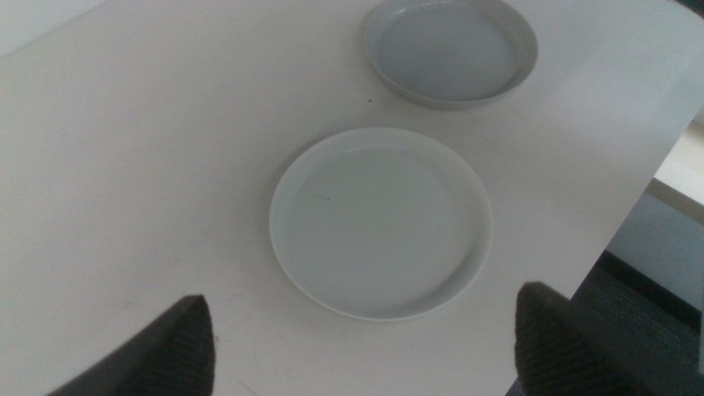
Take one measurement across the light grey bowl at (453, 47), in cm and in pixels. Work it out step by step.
True size ≈ 18.9 cm
Edge pixels: (369, 54), (537, 54)
Size in pixels = 537 - 369 = 168 px
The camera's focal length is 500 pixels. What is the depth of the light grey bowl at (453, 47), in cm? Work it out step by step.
Depth = focal length * true size / size in pixels = 500 * 18.9 / 168 = 56.2 cm
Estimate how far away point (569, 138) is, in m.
0.511
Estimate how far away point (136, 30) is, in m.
0.610
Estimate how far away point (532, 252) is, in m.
0.435
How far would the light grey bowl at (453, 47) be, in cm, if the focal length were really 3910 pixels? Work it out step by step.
Depth = focal length * true size / size in pixels = 3910 * 18.9 / 168 = 439.9 cm
